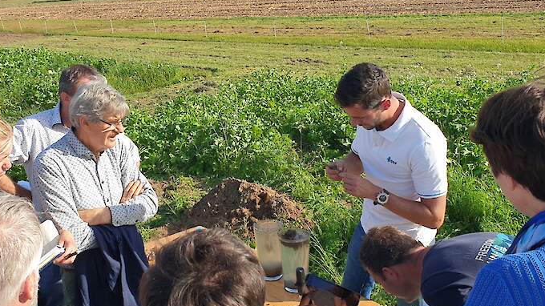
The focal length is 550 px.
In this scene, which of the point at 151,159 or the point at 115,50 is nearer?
the point at 151,159

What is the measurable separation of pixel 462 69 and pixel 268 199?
9722 millimetres

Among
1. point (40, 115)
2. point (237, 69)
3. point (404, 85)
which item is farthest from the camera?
point (237, 69)

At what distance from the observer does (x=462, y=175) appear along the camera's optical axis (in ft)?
20.5

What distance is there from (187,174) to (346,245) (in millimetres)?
3003

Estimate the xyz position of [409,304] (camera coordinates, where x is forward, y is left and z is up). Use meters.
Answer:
(3.42, -0.83, -0.93)

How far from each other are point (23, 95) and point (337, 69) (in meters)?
8.02

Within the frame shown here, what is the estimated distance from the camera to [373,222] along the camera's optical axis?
3.51 m

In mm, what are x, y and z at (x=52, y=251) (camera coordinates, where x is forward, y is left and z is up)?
(2239, 917, -413)

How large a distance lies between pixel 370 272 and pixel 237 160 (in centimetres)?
484

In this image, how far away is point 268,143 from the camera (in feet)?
24.3

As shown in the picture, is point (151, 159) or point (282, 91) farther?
point (282, 91)

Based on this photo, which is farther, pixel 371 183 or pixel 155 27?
pixel 155 27

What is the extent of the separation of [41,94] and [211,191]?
7.35 metres

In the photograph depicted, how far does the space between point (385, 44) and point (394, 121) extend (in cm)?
1636

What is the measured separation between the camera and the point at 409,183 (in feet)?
10.7

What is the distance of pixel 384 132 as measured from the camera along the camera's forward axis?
3205 millimetres

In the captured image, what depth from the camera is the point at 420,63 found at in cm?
1494

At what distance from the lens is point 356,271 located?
362 cm

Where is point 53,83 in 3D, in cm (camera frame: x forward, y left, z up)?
(1225, 502, 159)

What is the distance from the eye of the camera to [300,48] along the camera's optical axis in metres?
19.6

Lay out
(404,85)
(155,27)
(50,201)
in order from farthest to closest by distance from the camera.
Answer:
(155,27) → (404,85) → (50,201)

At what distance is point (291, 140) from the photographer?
26.0ft
